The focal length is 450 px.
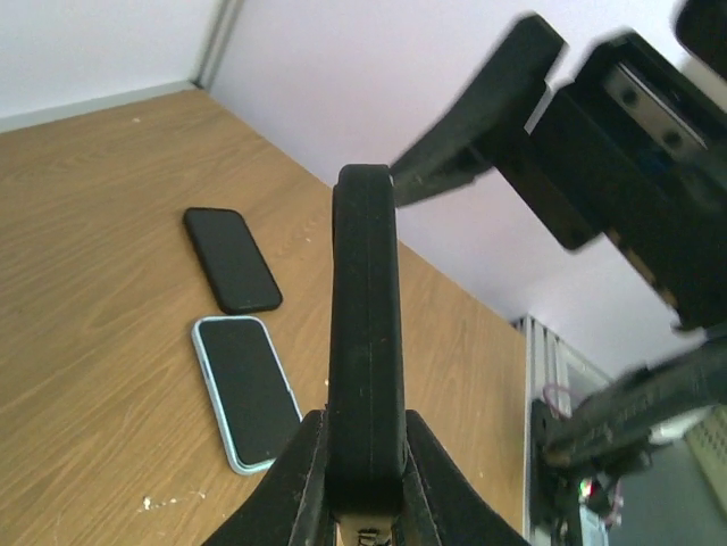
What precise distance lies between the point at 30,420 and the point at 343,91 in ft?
1.996

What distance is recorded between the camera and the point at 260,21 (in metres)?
0.703

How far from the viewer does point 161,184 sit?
1.763 ft

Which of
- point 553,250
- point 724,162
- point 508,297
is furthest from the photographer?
point 508,297

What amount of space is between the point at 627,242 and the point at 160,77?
0.721m

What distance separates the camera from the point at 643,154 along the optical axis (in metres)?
0.156

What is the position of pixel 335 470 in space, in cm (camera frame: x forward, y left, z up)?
(6.6, 0.4, -2.9)

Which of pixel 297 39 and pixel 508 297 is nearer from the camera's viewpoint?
pixel 297 39

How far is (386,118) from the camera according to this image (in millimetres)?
721

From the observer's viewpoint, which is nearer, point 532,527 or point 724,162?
point 724,162

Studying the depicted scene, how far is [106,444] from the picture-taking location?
326 millimetres

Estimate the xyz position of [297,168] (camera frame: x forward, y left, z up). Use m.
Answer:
(0.734, 0.107, 0.179)

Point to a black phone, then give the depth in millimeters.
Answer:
(233, 257), 506 millimeters

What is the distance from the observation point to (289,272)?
558 millimetres

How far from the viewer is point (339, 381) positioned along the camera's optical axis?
7.2cm

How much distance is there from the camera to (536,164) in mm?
182

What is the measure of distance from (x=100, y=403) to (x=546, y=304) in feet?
2.328

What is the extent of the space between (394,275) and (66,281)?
0.409m
